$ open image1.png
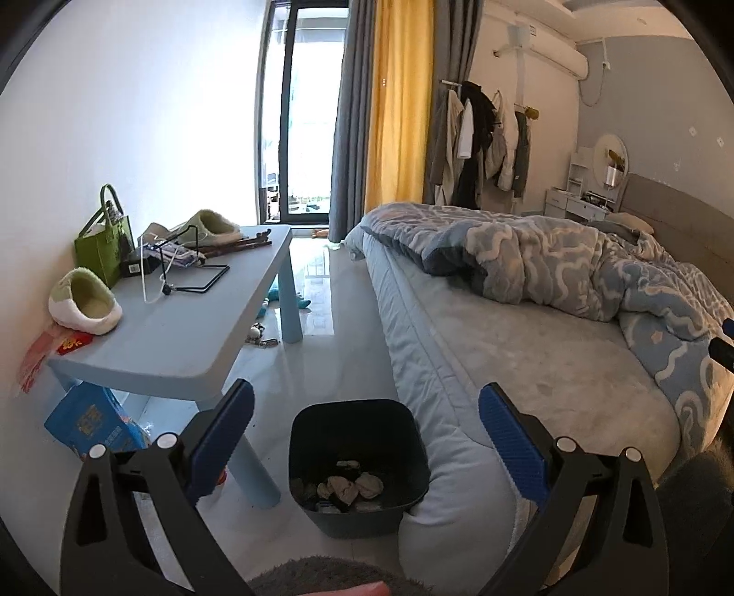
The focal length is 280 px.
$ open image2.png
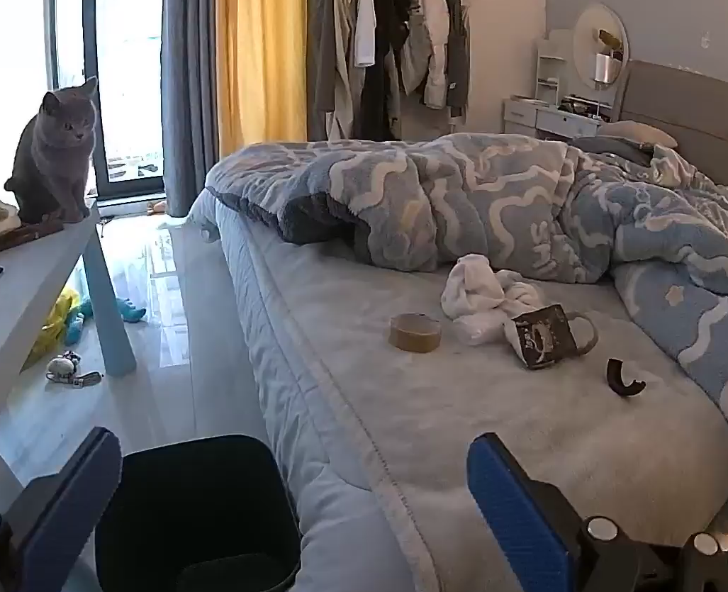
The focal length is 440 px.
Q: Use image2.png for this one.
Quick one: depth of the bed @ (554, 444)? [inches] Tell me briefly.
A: 12.4 inches, roughly.
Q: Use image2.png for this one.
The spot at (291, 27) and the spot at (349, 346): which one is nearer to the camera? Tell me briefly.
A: The spot at (349, 346) is closest.
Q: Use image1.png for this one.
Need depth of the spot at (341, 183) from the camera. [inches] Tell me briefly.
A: Maybe 75.5 inches.
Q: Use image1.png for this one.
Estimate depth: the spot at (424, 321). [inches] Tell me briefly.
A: The camera is 20.9 inches from the spot at (424, 321).
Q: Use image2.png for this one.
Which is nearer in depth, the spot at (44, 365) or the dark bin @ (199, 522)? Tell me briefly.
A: The dark bin @ (199, 522), I think.
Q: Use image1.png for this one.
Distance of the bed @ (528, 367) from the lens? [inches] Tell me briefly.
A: 14.0 inches or so.
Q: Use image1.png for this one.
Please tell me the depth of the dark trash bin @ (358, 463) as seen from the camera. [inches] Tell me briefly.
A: The camera is 23.6 inches from the dark trash bin @ (358, 463).
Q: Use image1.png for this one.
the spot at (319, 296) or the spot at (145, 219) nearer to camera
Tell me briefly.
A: The spot at (145, 219) is nearer.
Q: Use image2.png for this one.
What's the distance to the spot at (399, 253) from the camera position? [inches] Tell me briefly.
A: It's roughly 22.6 inches from the lens.
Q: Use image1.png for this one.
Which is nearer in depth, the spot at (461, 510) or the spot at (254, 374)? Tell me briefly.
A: The spot at (461, 510).
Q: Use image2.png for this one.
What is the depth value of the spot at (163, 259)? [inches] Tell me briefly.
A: Maybe 63.5 inches.
